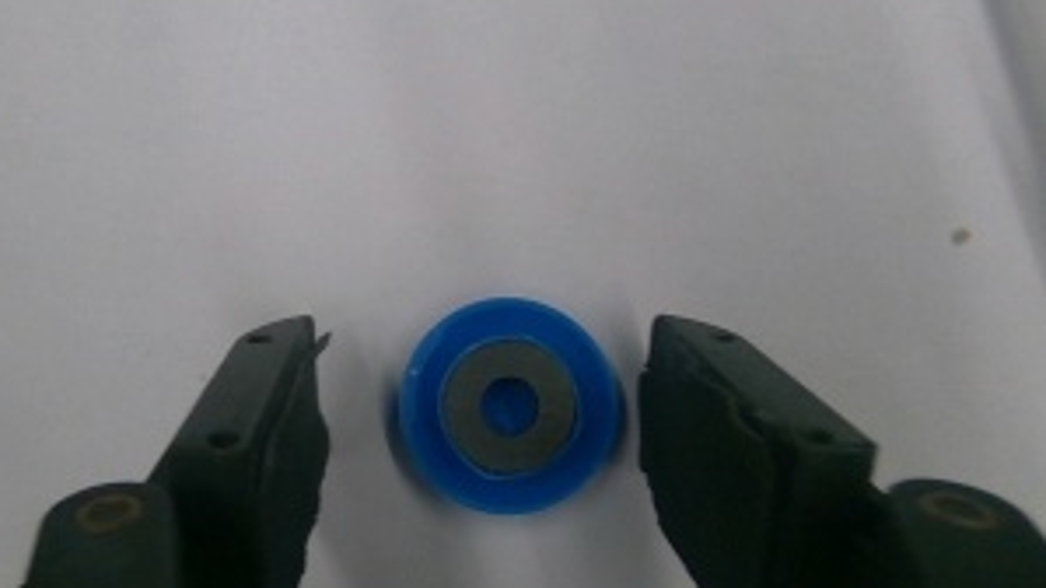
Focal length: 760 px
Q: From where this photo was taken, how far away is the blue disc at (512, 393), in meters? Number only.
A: 0.105
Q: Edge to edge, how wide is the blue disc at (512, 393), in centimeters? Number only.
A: 2.9
